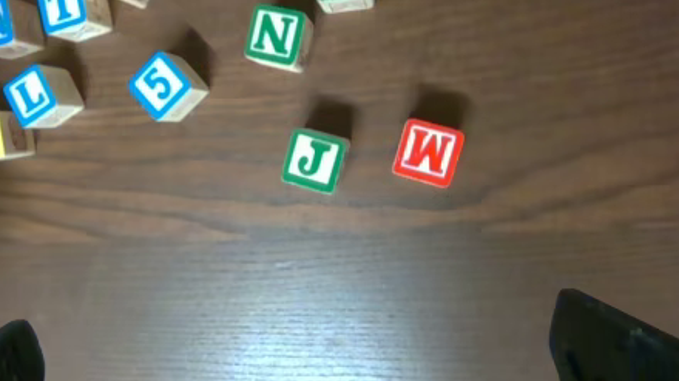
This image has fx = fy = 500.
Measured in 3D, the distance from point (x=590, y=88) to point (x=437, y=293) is 14.0 centimetres.
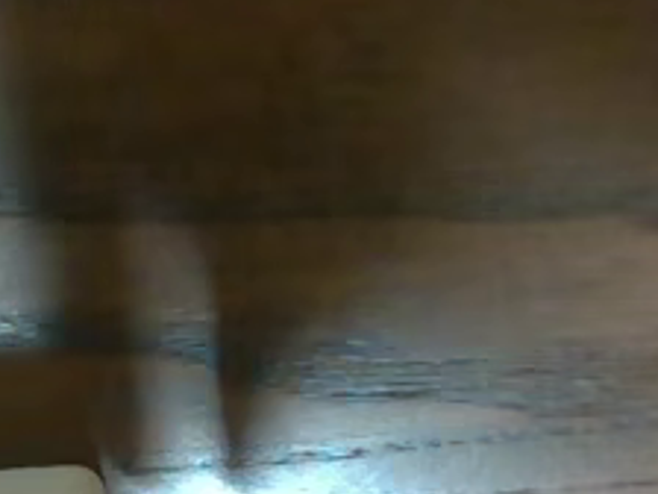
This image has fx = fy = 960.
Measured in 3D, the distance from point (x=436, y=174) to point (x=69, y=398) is 4.5 centimetres.
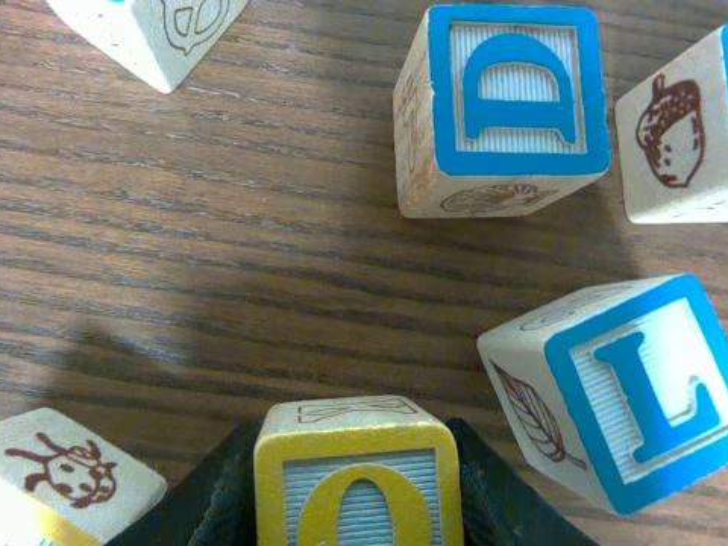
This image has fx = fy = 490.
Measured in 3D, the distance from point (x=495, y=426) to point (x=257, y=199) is 7.0 centimetres.
